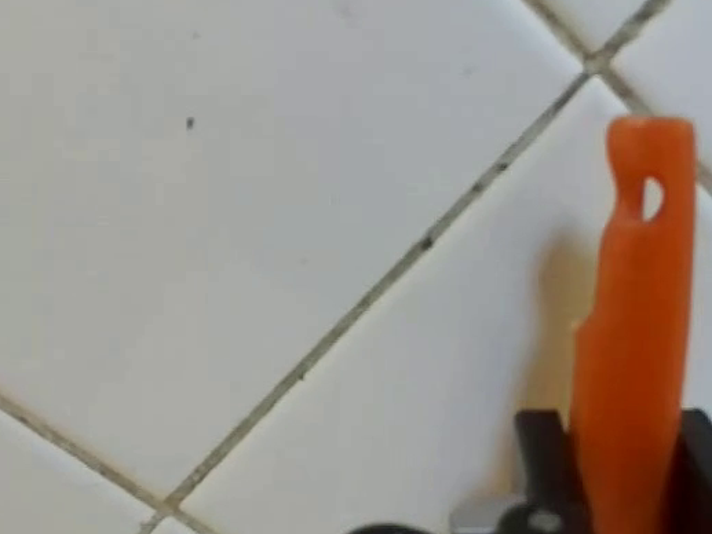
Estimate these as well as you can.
### what is distance between the spatula near <643, 281> and pixel <417, 314>
Measure in centimetres.
4.4

### Can you tell how far the spatula near <643, 281> is from the camera, in centimetres?
14.8

### What's the range from the camera to pixel <409, 8>, in centimetres?
15.9

### How far does pixel <193, 180> lie from the point of view of this shot, in centimetres?
16.8

